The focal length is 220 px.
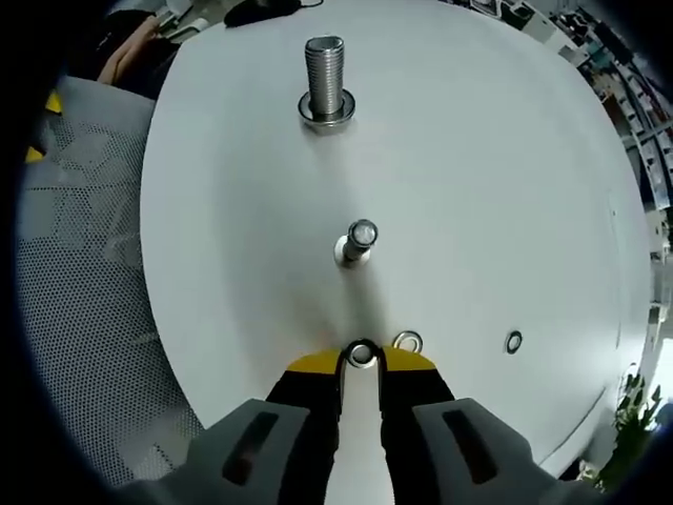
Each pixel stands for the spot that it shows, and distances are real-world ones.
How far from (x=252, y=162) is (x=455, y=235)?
14.3 cm

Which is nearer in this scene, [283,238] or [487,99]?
[283,238]

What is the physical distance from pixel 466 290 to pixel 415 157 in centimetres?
9.5

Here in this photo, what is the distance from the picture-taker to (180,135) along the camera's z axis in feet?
0.42

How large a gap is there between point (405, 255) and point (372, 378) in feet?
0.26

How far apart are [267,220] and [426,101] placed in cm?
15.4

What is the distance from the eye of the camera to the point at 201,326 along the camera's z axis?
4.65 inches

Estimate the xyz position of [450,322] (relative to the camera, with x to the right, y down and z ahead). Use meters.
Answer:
(0.064, 0.045, 0.129)

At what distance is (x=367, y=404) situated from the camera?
0.12 metres

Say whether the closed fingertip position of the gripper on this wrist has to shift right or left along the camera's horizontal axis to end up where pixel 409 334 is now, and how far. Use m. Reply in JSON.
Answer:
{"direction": "right", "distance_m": 0.025}

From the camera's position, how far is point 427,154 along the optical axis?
0.452ft

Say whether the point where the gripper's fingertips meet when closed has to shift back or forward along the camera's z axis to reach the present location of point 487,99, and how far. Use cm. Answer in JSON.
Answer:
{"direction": "forward", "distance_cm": 2.3}

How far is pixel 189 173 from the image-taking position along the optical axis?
0.13m

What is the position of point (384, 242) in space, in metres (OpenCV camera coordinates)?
(0.020, -0.006, 0.130)

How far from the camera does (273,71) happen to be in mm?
140

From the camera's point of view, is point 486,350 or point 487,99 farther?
point 487,99

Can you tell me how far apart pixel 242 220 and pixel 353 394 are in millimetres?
130

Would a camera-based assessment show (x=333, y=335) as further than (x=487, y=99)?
No

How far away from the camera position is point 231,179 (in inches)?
5.04

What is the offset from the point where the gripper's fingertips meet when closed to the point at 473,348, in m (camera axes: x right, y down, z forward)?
(0.075, 0.012, 0.001)

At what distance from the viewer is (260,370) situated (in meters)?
0.12

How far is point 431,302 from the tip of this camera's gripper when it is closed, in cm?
4.6

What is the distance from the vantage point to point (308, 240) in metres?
0.13

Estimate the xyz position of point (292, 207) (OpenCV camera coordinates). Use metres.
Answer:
(-0.035, -0.027, 0.129)

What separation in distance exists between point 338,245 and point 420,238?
0.05 metres
